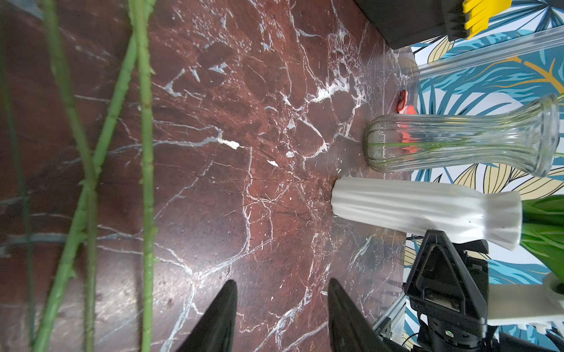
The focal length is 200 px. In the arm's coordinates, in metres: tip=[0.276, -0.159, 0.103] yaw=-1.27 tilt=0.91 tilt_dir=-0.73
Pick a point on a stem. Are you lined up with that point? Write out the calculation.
Stem: at (138, 13)
Spot straight below the gripper: (198, 240)
Error right in the picture ≈ -0.036 m
Error up in the picture ≈ 0.138 m
Picture right, in the arm's axes = (cos(yaw), sin(yaw)) = (cos(-1.27), sin(-1.27)) = (0.296, -0.955)
Picture up, in the arm's axes = (-sin(yaw), cos(yaw)) = (0.955, 0.296)
Move = error right × picture right + error up × picture up = -0.036 × (0.296, -0.955) + 0.138 × (0.955, 0.296) = (0.121, 0.075) m
Target = tip + move = (0.276, -0.159) + (0.121, 0.075) = (0.397, -0.084) m
Length of the move = √(0.121² + 0.075²) = 0.142 m
Lined up (within 0.02 m)? 0.142 ≥ 0.02, so no
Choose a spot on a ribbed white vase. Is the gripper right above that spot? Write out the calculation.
Ribbed white vase: at (410, 207)
Spot straight below the gripper: (198, 240)
Error right in the picture ≈ 0.193 m
Error up in the picture ≈ 0.009 m
Picture right, in the arm's axes = (cos(yaw), sin(yaw)) = (cos(-1.27), sin(-1.27)) = (0.296, -0.955)
Picture up, in the arm's axes = (-sin(yaw), cos(yaw)) = (0.955, 0.296)
Move = error right × picture right + error up × picture up = 0.193 × (0.296, -0.955) + 0.009 × (0.955, 0.296) = (0.066, -0.182) m
Target = tip + move = (0.276, -0.159) + (0.066, -0.182) = (0.342, -0.341) m
Length of the move = √(0.066² + (-0.182)²) = 0.194 m
Lined up (within 0.02 m)? 0.194 ≥ 0.02, so no
